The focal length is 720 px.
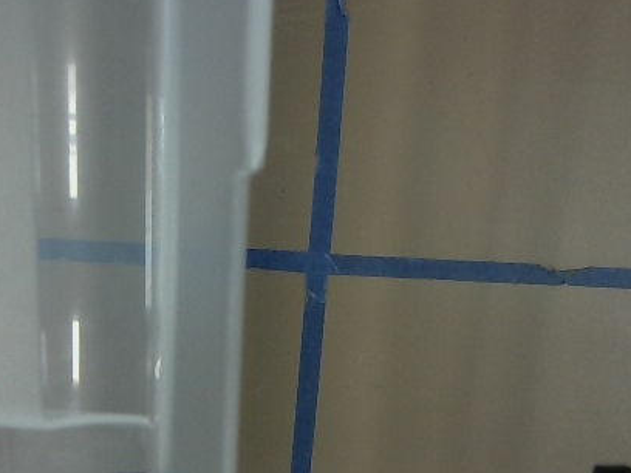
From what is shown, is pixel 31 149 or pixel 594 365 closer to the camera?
pixel 31 149

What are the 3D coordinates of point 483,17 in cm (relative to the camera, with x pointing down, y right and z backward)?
(-9.1, 7.0, -29.8)

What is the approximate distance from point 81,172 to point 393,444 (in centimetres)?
19.7

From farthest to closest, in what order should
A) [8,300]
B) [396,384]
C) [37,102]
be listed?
[396,384], [8,300], [37,102]

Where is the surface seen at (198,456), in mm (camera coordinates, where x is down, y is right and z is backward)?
(107, -57, -352)

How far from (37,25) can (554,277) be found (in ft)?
0.822

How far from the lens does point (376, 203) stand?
1.048ft

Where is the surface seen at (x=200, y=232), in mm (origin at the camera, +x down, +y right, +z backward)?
(-2, -51, -318)

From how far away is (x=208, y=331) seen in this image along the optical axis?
0.333 metres

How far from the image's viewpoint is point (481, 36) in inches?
11.83

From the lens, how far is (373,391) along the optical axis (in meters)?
0.348

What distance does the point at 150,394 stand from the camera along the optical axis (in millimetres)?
340

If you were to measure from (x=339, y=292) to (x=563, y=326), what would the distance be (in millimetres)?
109

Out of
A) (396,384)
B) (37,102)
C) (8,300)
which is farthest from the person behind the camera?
(396,384)

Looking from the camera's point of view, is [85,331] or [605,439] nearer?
[85,331]

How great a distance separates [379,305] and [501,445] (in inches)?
3.96

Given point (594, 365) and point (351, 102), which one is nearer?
point (351, 102)

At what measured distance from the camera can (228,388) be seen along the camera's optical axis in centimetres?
34.2

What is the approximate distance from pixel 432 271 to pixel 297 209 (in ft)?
0.226

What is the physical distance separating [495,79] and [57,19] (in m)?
0.182

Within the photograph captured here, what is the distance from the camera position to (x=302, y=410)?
13.70 inches

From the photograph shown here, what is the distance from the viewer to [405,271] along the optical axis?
0.330 metres

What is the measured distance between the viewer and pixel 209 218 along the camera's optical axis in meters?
0.317
